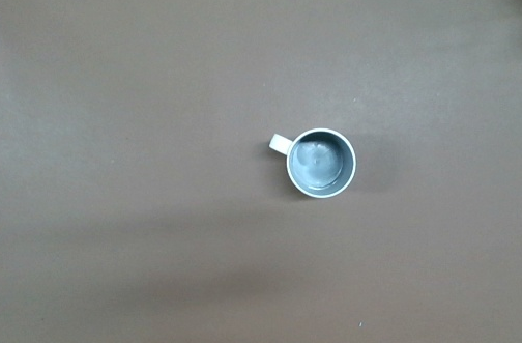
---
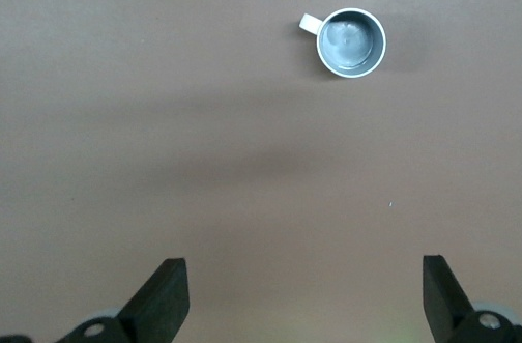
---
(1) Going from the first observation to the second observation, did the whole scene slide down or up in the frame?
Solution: up
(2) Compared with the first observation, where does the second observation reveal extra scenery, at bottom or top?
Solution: bottom
